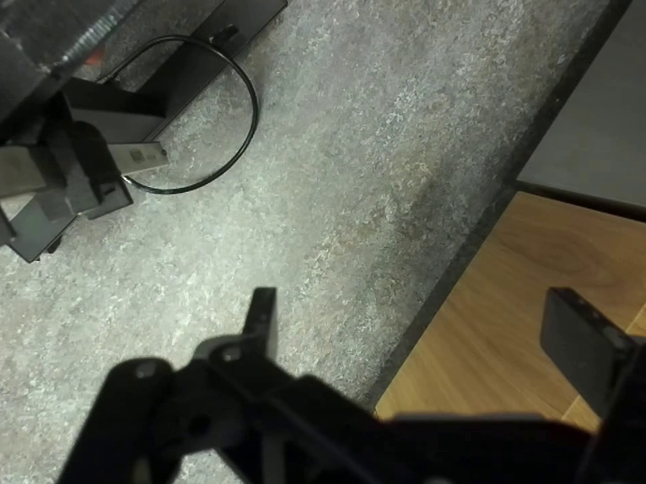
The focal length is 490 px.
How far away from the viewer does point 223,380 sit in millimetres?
107

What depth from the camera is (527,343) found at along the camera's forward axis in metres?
0.617

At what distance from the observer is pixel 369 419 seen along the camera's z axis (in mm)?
87

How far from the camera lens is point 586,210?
0.649 metres

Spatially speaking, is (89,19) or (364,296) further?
(364,296)

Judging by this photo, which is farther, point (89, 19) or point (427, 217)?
point (427, 217)

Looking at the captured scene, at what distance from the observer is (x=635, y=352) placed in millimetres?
118

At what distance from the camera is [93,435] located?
8.8 cm

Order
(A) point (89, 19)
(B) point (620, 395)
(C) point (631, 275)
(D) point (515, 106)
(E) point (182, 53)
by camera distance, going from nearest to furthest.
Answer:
1. (B) point (620, 395)
2. (A) point (89, 19)
3. (C) point (631, 275)
4. (E) point (182, 53)
5. (D) point (515, 106)

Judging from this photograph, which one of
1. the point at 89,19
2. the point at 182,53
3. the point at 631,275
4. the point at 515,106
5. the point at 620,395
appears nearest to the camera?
the point at 620,395

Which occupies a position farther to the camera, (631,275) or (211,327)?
(211,327)

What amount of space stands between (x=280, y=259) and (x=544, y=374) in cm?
54.1

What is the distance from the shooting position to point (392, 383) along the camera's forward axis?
888 millimetres

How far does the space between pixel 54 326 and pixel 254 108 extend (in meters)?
0.581

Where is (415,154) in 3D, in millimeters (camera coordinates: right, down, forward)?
(176, -168, 948)

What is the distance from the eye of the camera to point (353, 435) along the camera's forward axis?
0.272 ft

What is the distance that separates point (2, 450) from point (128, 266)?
0.492 m

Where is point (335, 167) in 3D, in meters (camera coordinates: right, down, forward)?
(0.023, -0.142, 0.940)

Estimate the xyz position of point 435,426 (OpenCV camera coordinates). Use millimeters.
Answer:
(21, 35, 95)

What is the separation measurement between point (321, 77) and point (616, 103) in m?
0.468

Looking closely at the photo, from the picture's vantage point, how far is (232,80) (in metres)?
0.884

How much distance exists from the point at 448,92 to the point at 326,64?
234 mm

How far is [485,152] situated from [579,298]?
2.850 feet
